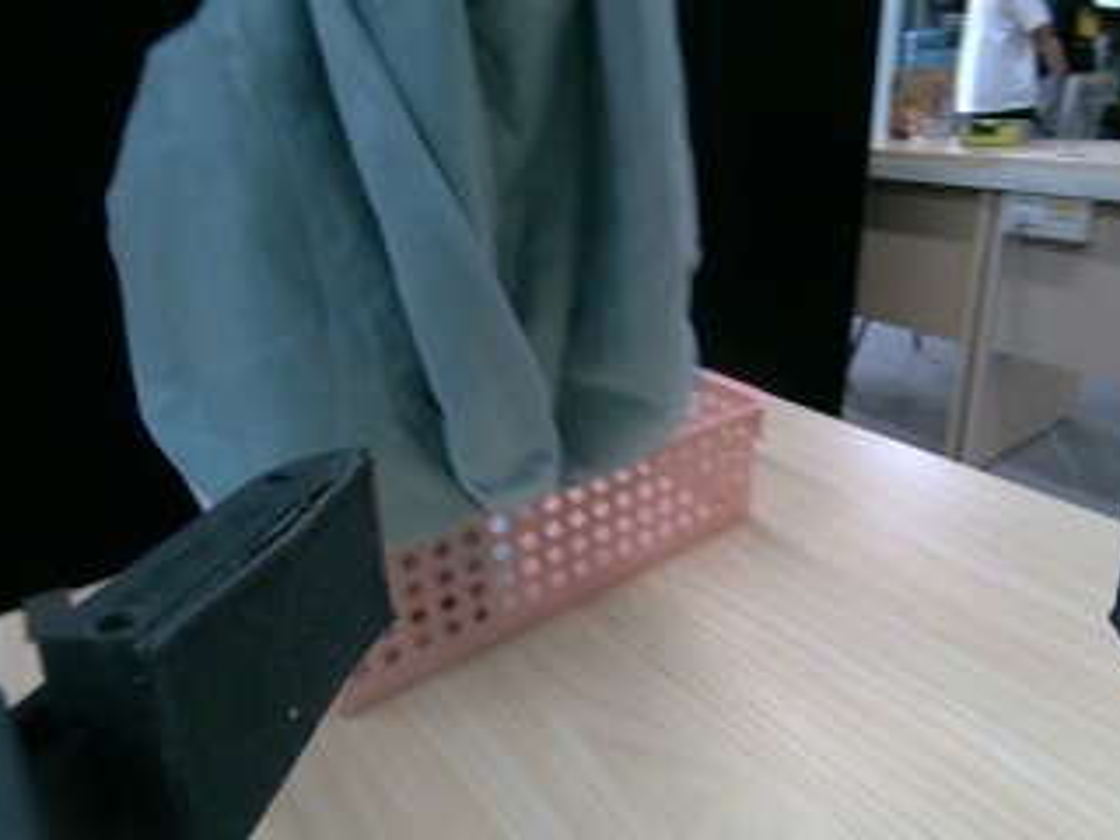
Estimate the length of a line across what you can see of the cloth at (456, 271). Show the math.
Real size ≈ 17.5 cm
Edges: (120, 271), (691, 271)
Apparent size = 691 - 120 = 571 px
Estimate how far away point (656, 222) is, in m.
0.258
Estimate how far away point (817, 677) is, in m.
0.363
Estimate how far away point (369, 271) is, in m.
0.221
